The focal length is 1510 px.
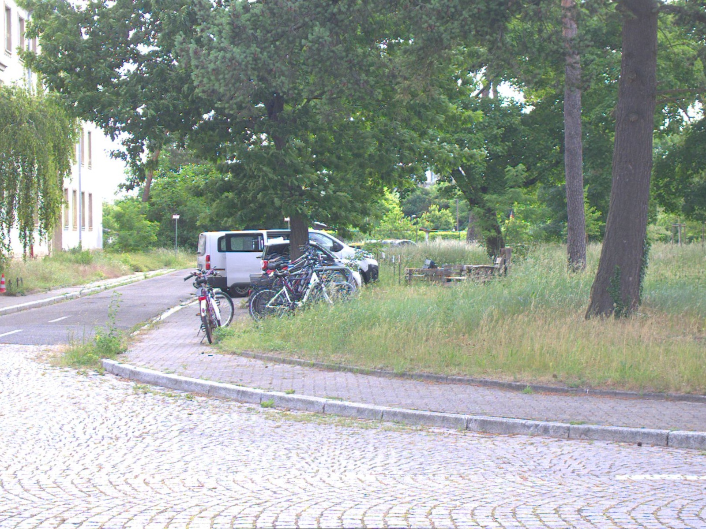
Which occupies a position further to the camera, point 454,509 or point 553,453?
point 553,453

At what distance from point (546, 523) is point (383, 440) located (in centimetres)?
399

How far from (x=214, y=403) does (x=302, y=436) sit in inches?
108

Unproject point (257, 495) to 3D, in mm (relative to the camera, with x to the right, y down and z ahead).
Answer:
(-562, 1341, 8845)

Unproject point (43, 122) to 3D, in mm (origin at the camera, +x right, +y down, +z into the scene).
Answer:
(-8821, -4027, 42949)

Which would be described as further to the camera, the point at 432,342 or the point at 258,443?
the point at 432,342

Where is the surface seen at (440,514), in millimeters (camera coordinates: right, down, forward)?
(474, 1345, 8195)

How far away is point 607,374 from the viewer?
14385 mm

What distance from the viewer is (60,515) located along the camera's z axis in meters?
8.24

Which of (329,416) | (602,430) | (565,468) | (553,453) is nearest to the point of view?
(565,468)

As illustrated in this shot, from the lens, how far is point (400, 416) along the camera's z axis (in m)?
13.3

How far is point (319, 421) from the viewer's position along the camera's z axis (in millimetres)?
12994

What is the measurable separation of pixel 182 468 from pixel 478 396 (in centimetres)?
471

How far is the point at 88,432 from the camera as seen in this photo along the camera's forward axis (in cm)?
1204

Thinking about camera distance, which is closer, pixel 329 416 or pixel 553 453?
pixel 553 453

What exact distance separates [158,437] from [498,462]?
2945 millimetres

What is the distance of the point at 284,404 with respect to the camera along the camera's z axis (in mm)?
14342

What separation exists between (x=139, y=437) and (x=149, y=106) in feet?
71.2

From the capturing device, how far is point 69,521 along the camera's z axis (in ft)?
26.5

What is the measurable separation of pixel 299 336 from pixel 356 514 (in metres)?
11.8

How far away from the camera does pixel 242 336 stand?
20.9 m

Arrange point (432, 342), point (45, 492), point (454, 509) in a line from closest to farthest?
point (454, 509) < point (45, 492) < point (432, 342)

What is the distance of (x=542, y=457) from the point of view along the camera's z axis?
10617mm
